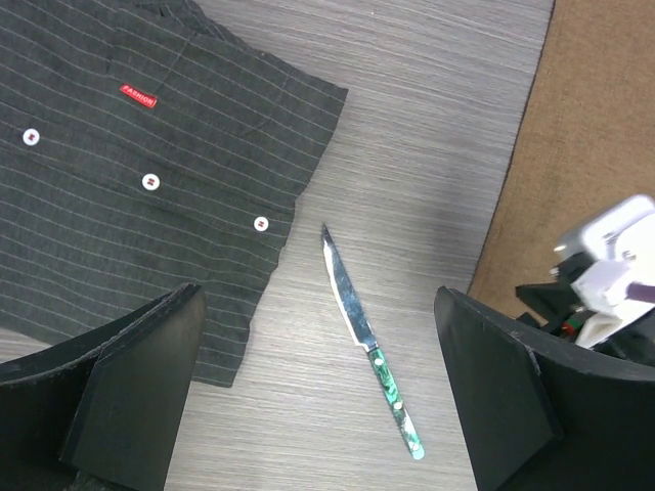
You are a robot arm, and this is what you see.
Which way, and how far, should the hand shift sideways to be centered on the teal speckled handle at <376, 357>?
right: 4.7 centimeters
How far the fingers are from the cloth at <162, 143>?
19.8 centimeters
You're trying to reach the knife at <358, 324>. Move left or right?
right
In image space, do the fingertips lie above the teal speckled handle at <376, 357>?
yes
